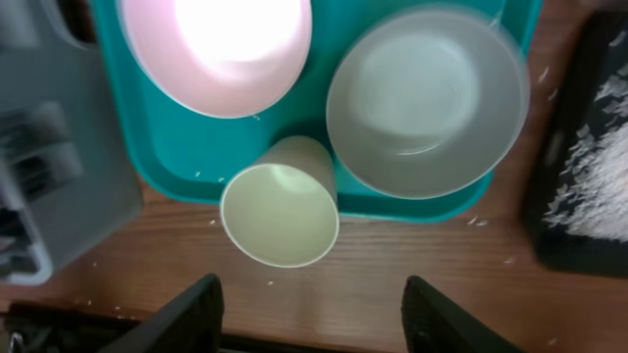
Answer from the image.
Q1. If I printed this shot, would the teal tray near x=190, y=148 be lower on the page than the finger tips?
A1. No

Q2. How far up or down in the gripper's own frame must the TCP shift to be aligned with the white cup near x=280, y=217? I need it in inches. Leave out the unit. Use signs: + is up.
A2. -2.2

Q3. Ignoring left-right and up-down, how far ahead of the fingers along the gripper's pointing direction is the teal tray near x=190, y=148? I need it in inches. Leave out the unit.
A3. 7.8

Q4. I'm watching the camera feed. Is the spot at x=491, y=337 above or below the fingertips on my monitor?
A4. Below

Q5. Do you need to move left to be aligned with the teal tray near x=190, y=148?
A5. Yes

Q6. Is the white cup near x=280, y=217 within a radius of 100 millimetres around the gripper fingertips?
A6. No

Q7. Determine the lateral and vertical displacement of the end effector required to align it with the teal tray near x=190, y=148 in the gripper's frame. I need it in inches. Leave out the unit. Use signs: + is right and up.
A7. -4.3, -1.0

